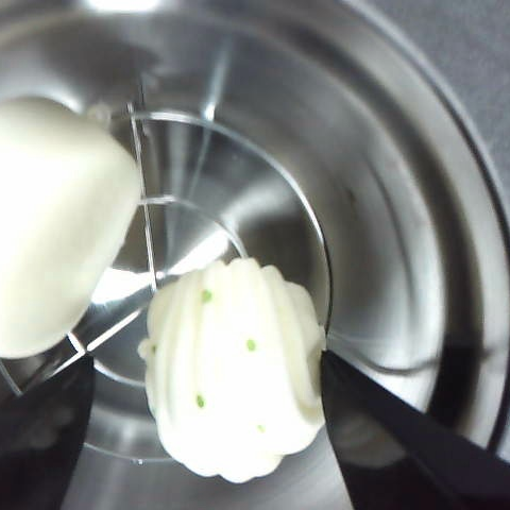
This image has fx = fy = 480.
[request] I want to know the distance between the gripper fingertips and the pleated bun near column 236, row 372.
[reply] Around 0.008 metres.
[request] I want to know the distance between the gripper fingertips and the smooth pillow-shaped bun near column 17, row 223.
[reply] Around 0.058 metres.
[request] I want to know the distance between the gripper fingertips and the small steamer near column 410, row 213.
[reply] Around 0.093 metres.
